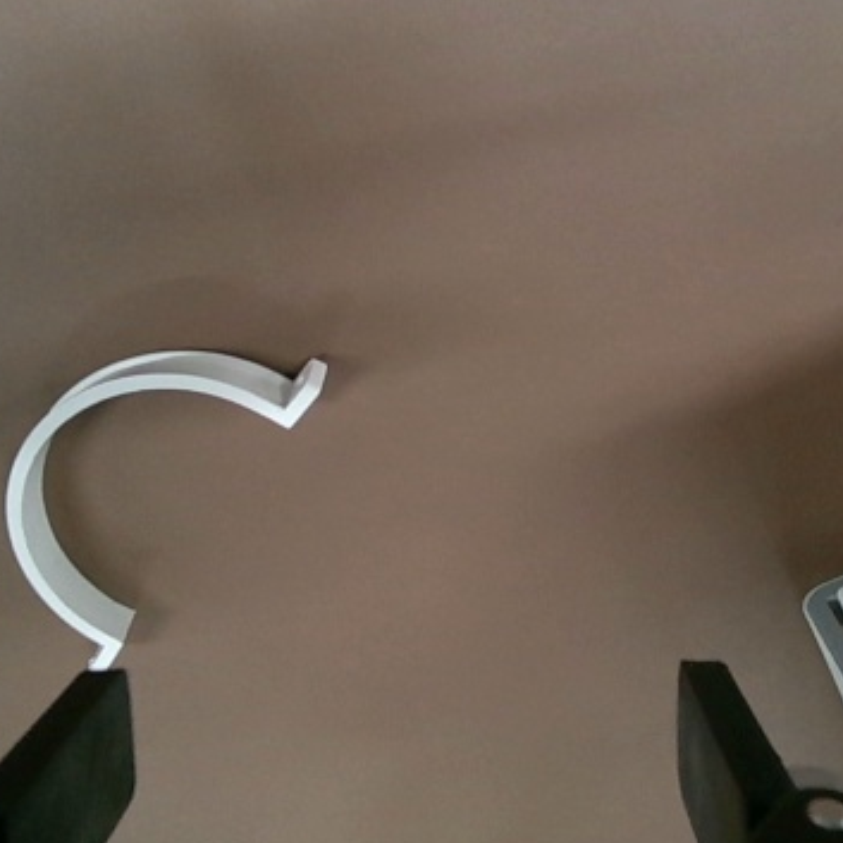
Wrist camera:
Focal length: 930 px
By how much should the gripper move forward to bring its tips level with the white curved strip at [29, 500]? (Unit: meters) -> About 0.263 m
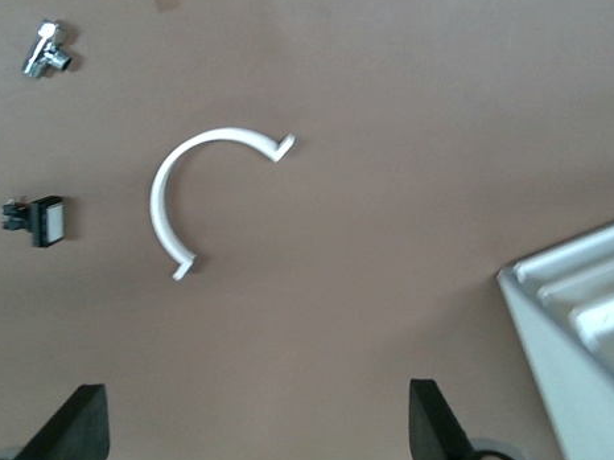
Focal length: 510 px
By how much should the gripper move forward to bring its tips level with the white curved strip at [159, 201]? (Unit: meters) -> About 0.387 m
